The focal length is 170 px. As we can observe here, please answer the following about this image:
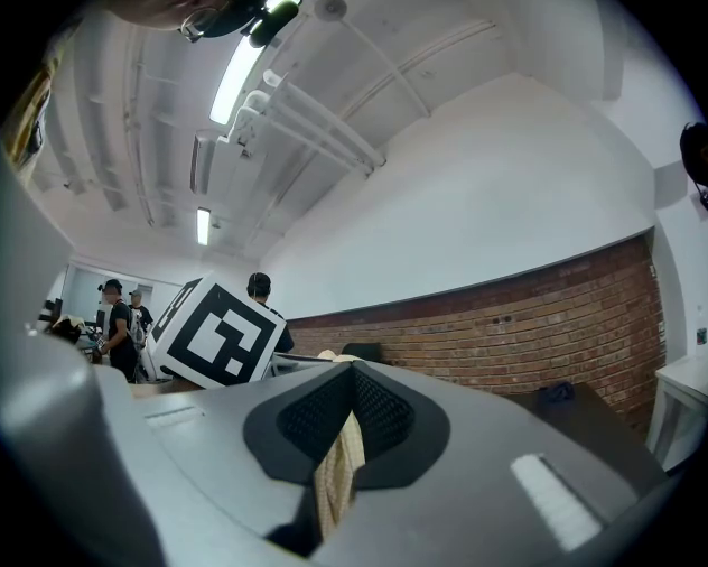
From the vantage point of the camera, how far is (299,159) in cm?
178.0

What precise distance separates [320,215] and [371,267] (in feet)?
4.154

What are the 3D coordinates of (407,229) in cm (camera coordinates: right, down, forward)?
(40.6, -41.4, 122.1)

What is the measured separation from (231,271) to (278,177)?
2854 mm

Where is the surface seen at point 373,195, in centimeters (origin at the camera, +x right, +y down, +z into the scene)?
(19.1, -85.8, 152.8)

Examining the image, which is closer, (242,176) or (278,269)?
(242,176)

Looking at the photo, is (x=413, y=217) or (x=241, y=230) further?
(x=241, y=230)

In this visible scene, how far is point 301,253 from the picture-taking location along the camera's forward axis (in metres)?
2.445

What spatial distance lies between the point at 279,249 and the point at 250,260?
1.457 m

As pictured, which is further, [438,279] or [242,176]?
[242,176]

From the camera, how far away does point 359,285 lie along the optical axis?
1.505 meters

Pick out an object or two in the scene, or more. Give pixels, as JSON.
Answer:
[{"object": "fabric", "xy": [339, 467]}]

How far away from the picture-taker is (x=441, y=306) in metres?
1.082

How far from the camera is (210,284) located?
0.089 m

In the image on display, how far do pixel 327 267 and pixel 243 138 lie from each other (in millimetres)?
1639

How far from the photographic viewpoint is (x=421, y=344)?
3.753 ft

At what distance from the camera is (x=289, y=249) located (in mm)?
2837

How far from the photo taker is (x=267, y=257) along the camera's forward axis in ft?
12.602
